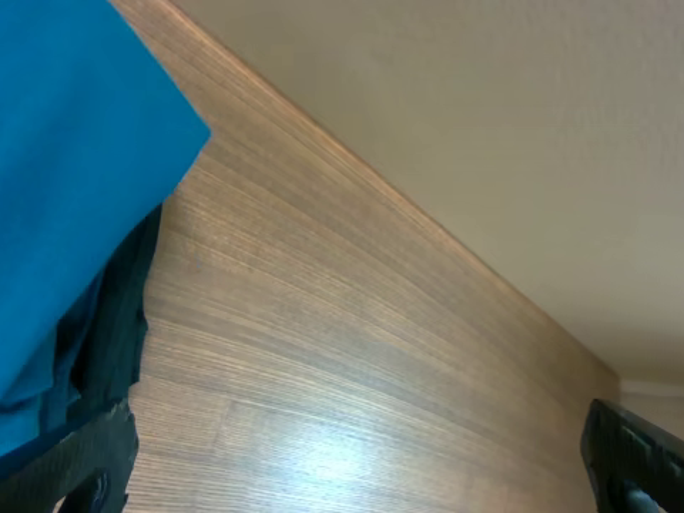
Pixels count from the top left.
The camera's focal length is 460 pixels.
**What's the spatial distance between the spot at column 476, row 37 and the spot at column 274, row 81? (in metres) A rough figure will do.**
0.20 metres or so.

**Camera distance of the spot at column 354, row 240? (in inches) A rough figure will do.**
Its depth is about 20 inches.

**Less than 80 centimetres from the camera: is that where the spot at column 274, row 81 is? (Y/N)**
Y

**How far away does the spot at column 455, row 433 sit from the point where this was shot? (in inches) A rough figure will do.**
Looks like 23 inches.

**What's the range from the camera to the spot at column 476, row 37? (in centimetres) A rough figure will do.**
Around 32 centimetres.

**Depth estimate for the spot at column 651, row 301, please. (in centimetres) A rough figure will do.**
It's about 61 centimetres away.

